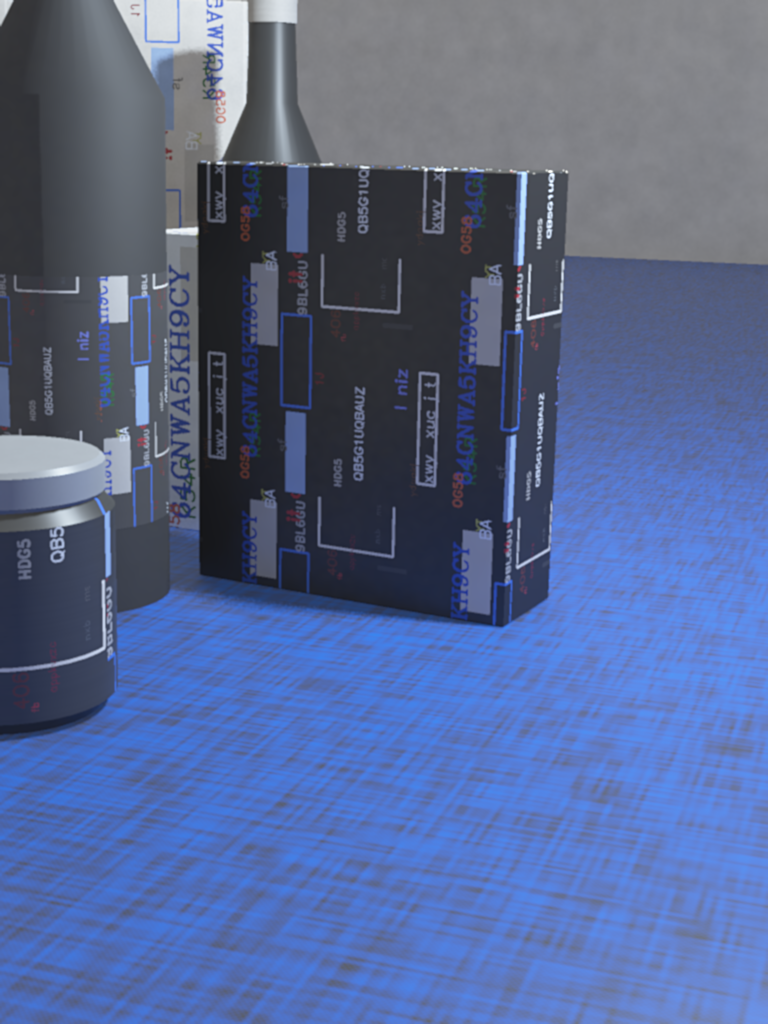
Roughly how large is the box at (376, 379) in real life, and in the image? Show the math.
Actual size ≈ 20.4 cm
Edges: (369, 603), (383, 165)
Size in pixels = √((383 - 369)² + (603 - 165)²) = 438 px
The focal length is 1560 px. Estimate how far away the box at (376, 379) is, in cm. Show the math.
Depth = focal length × actual size / size in pixels = 1560 × 20.4 / 438 = 72.7 cm
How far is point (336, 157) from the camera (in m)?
3.254
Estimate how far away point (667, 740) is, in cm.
58.6
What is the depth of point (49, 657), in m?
0.570
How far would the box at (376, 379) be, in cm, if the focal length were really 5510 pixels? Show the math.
Depth = focal length × actual size / size in pixels = 5510 × 20.4 / 438 = 256.6 cm
